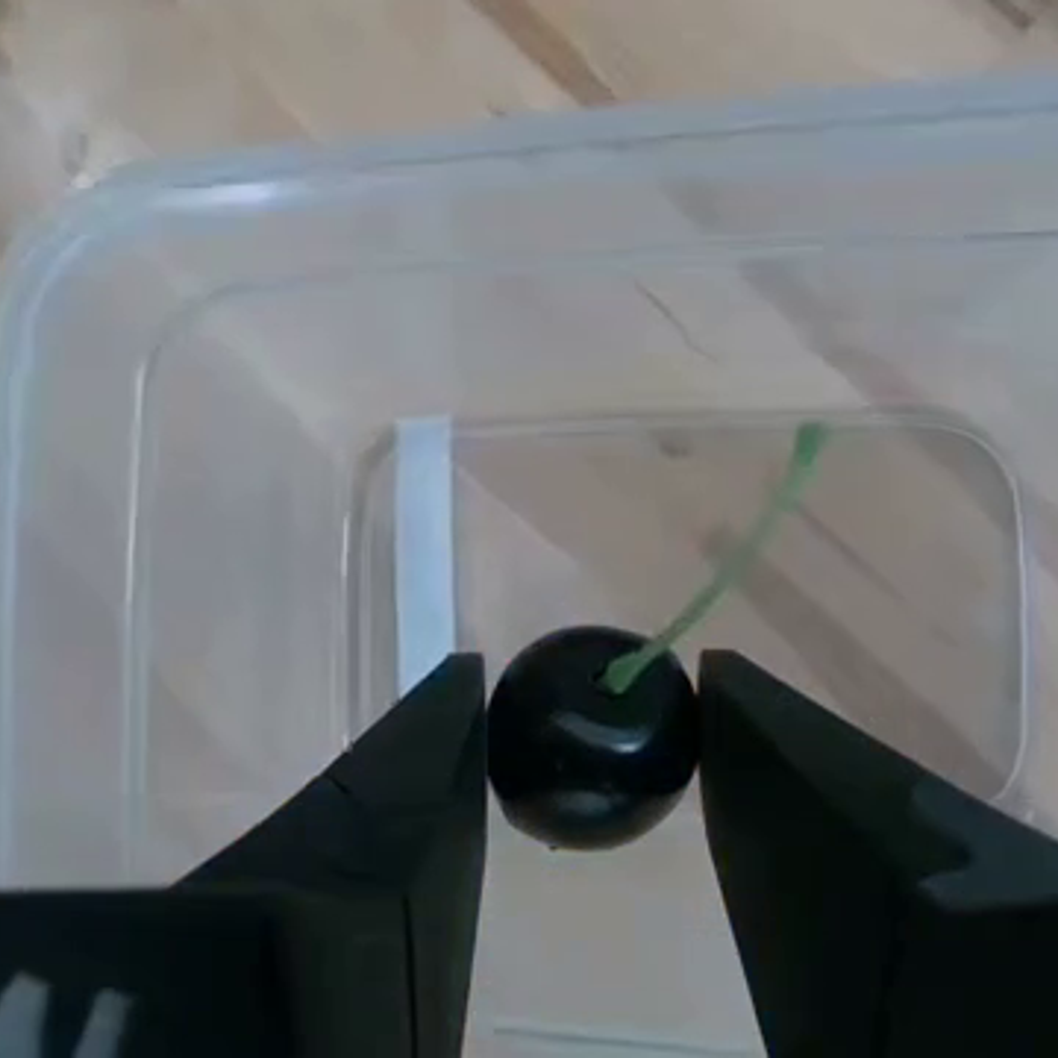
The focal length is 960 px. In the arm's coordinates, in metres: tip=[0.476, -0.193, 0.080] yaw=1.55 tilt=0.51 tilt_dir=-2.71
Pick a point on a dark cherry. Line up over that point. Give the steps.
Dark cherry: at (595, 747)
Going straight down, the gripper lands at: (604, 695)
Gap right in the picture ≈ 0.000 m
Gap up in the picture ≈ -0.005 m
Picture right, in the arm's axes = (cos(yaw), sin(yaw)) = (cos(1.55), sin(1.55)) = (0.021, 1.000)
Picture up, in the arm's axes = (-sin(yaw), cos(yaw)) = (-1.000, 0.021)
Move = gap right * picture right + gap up * picture up = 0.000 * (0.021, 1.000) + (-0.005) * (-1.000, 0.021) = (0.005, 0.000) m
New position = tip + move = (0.476, -0.193) + (0.005, 0.000) = (0.481, -0.193) m
Distance to move = sqrt(0.005^2 + 0.000^2) = 0.005 m
Lined up before the move (within 0.02 m)? 0.005 < 0.02, so yes
